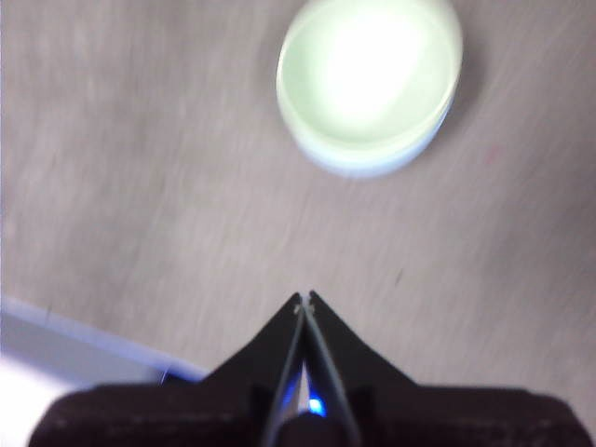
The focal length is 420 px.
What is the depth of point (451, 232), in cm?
37.2
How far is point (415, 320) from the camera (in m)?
0.362
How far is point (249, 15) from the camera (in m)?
0.462
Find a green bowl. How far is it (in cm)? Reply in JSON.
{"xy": [369, 67], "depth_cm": 40.5}
